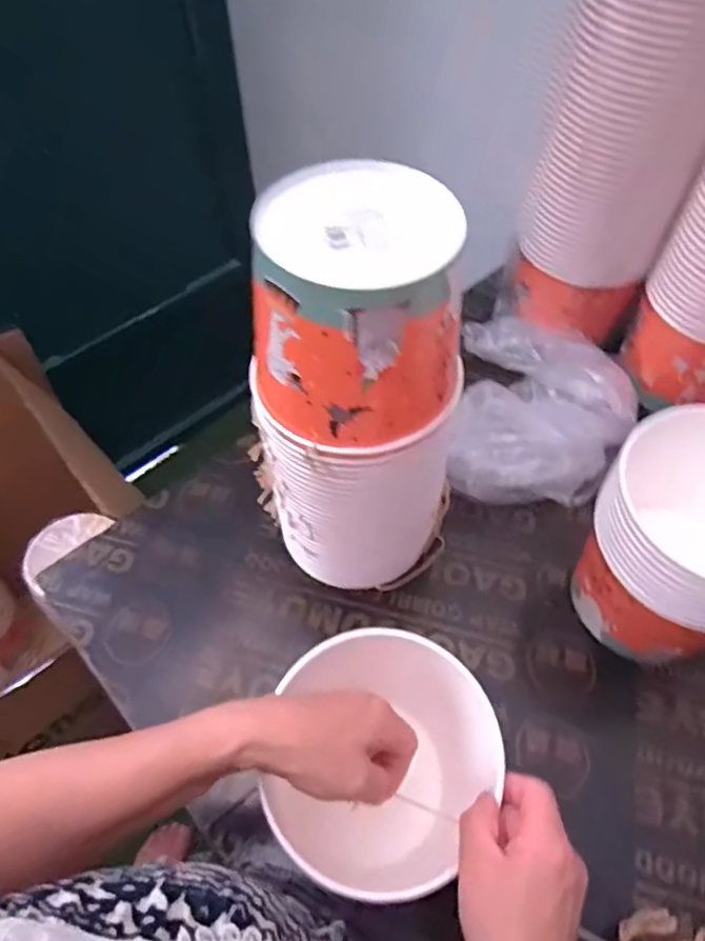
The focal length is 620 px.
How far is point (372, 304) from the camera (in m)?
0.36
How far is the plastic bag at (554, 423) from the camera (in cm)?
70.5
